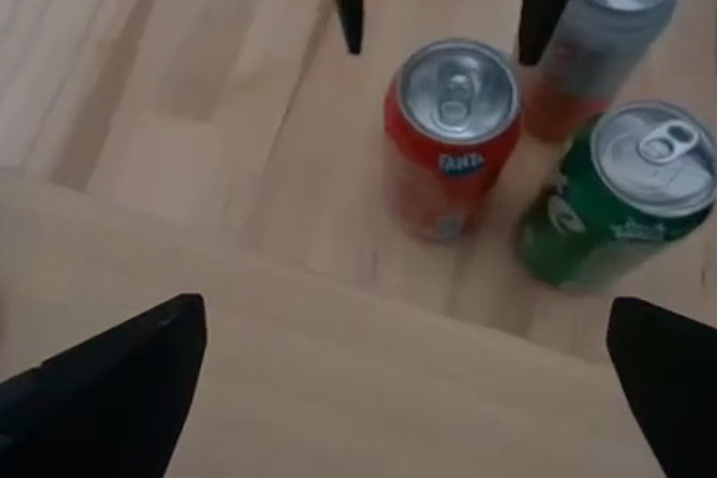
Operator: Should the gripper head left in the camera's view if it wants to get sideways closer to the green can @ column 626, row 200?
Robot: no
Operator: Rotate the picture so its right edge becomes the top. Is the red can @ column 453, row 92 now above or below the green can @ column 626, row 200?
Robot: below
